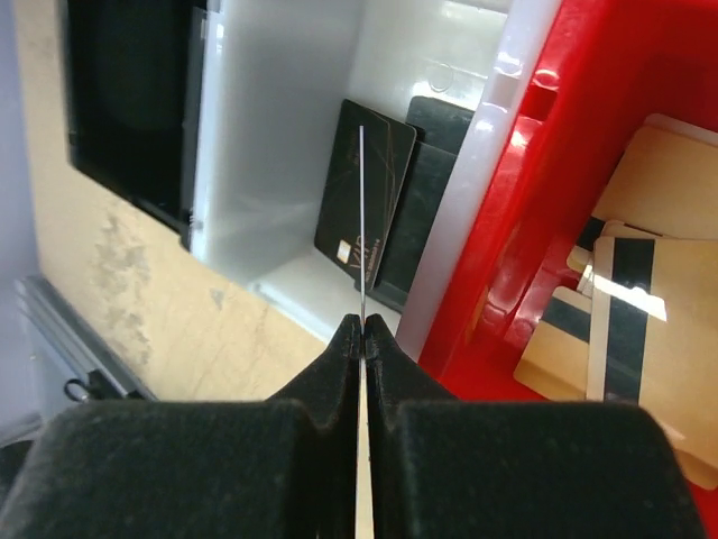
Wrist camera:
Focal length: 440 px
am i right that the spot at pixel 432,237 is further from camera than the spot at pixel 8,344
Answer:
No
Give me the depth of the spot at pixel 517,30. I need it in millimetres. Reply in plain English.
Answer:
The camera is 101 millimeters from the spot at pixel 517,30.
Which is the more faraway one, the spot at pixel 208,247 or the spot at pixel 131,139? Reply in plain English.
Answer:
The spot at pixel 131,139 is the more distant one.
